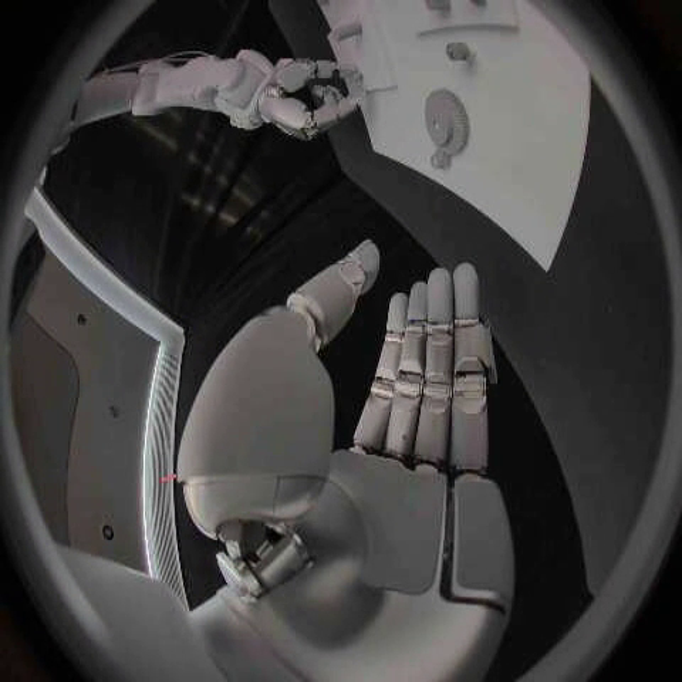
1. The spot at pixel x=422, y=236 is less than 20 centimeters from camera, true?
No.
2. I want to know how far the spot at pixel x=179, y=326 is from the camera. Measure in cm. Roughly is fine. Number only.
144
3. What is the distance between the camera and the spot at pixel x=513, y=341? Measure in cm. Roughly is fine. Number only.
23
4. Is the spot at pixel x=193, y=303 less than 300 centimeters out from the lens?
Yes.
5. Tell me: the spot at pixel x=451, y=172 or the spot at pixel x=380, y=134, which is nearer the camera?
spot at pixel x=451, y=172
